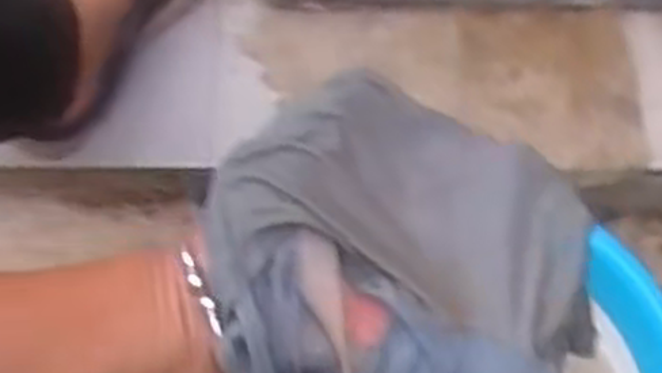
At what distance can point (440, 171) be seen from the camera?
476 mm

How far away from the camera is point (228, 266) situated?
433mm

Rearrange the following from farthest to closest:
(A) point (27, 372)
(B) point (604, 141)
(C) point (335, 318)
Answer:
1. (B) point (604, 141)
2. (C) point (335, 318)
3. (A) point (27, 372)

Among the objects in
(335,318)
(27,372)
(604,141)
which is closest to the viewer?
(27,372)

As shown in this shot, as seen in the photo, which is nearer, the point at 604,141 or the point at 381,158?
the point at 381,158

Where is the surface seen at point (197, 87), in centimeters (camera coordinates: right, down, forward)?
(-10.0, -7.4, 82.7)

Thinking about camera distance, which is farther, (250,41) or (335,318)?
(250,41)

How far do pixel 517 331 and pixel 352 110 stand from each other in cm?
12.1

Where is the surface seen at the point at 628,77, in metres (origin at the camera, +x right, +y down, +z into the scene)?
(0.229, -0.083, 0.817)

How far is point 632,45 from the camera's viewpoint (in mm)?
827

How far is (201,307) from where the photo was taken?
44.5cm

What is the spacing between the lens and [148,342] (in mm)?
434

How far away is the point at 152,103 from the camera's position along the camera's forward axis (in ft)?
2.684

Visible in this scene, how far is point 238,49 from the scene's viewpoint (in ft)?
2.779

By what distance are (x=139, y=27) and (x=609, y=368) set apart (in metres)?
0.438

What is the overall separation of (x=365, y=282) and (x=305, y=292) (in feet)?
0.085

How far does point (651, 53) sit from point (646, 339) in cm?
24.1

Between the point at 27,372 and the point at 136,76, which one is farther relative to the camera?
the point at 136,76

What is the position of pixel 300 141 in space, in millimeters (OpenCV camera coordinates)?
(-13, -19, 462)

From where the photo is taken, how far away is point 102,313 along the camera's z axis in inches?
16.71

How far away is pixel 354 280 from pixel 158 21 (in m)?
0.458

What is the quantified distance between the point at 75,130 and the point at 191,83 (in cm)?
9.5

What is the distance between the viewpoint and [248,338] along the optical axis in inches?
17.17
